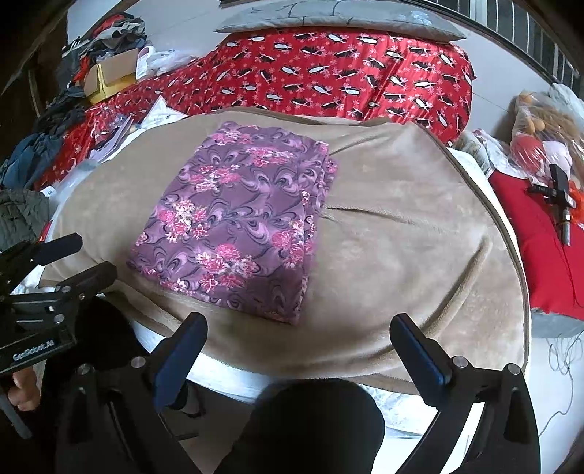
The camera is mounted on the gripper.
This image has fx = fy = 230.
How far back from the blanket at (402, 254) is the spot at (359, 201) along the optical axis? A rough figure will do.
The spot at (359, 201) is 0.05 metres farther back.
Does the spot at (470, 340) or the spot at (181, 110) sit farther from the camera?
I'd go with the spot at (181, 110).
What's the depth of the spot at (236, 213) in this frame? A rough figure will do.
Around 0.25 metres.
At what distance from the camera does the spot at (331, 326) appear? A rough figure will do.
The depth is 0.20 metres.
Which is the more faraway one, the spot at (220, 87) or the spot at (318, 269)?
The spot at (220, 87), it's more distant.
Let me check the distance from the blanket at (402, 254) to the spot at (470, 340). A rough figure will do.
0.13 metres or so.
